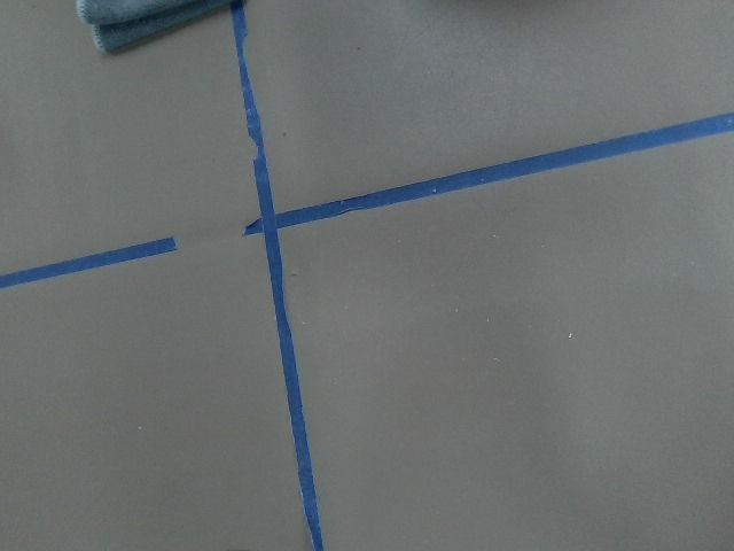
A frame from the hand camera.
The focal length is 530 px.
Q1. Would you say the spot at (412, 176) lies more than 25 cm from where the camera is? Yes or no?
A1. yes

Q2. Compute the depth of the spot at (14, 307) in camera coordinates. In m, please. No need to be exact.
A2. approximately 0.41 m

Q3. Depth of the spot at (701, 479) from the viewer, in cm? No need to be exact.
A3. approximately 29 cm

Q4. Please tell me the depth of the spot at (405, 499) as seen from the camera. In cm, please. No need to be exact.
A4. approximately 33 cm

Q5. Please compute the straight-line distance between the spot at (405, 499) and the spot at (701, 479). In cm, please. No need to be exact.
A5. approximately 17 cm

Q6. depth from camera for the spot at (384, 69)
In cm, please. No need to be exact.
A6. approximately 35 cm

